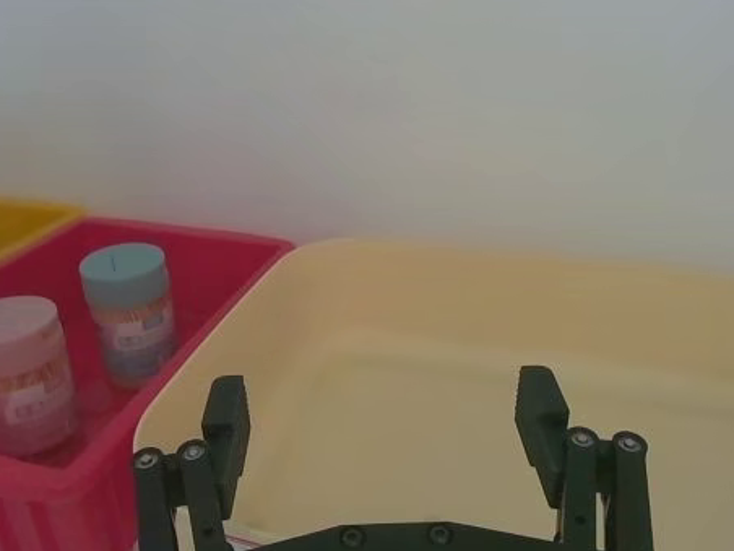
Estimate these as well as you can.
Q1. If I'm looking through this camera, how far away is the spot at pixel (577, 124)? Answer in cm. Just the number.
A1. 38.7

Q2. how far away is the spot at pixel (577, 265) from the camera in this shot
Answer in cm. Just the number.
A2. 38.4

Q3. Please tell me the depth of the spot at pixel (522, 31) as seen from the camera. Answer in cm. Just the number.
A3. 37.4

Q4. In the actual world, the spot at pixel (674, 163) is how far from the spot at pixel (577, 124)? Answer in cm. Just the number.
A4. 6.2

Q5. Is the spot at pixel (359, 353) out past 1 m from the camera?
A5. nope

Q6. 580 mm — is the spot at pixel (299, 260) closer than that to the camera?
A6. yep

